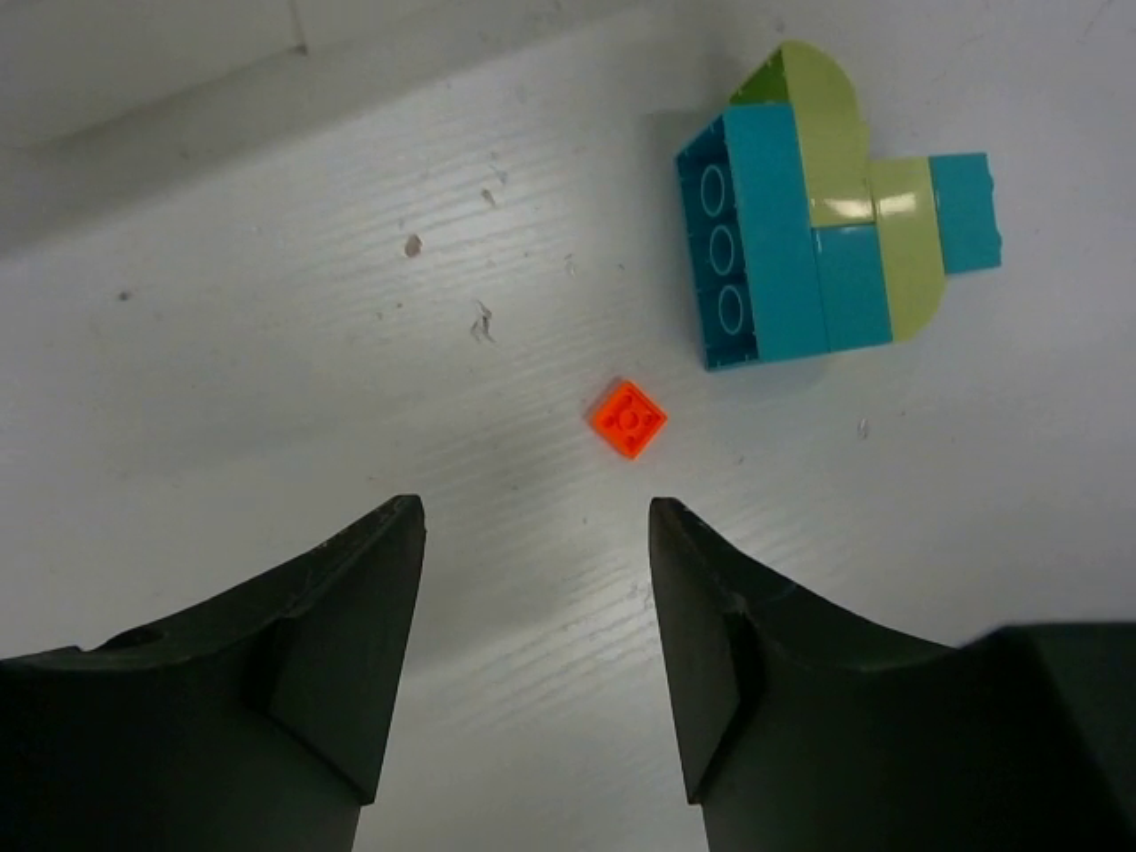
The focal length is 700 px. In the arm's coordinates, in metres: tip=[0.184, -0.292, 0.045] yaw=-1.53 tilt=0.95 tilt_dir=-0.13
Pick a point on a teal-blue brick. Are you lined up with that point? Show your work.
Teal-blue brick: pixel (849, 265)
Spot straight below the gripper: (516, 501)
Offset right in the image ~ 0.081 m
Offset up in the image ~ 0.060 m
Image right, in the arm's axes = (cos(yaw), sin(yaw)) = (cos(-1.53), sin(-1.53)) = (0.041, -0.999)
Image up, in the arm's axes = (-sin(yaw), cos(yaw)) = (0.999, 0.041)
Move = offset right * image right + offset up * image up = 0.081 * (0.041, -0.999) + 0.060 * (0.999, 0.041) = (0.063, -0.078) m
Goal = tip + move = (0.184, -0.292) + (0.063, -0.078) = (0.247, -0.370) m
Distance to move = sqrt(0.063**2 + (-0.078)**2) = 0.100 m
Lined up (within 0.02 m)? 0.100 >= 0.02, so no
